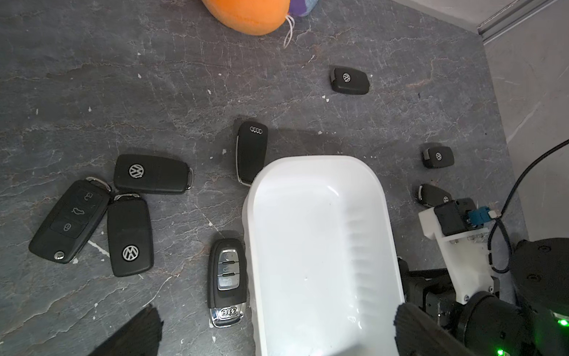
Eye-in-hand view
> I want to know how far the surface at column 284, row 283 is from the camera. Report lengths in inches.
Approx. 10.9 in.
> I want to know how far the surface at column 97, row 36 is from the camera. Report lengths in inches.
Approx. 9.9 in.
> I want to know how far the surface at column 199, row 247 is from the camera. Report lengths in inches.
Approx. 9.9 in.
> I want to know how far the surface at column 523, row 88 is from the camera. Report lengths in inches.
Approx. 22.4 in.
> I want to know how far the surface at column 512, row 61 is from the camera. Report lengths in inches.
Approx. 22.9 in.
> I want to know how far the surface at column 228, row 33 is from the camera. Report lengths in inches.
Approx. 12.5 in.
